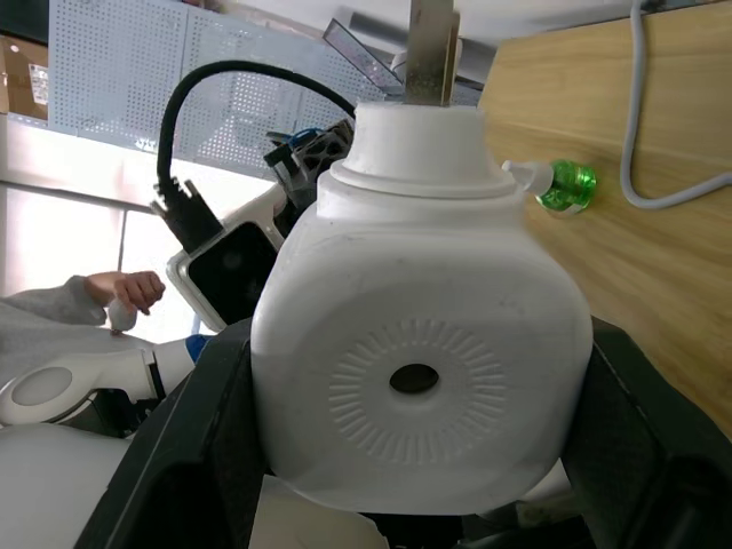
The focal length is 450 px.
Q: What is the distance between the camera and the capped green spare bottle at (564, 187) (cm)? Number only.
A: 37.1
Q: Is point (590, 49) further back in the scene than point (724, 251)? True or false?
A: true
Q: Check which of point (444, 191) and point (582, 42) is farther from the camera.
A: point (582, 42)
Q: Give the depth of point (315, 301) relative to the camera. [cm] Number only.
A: 6.8
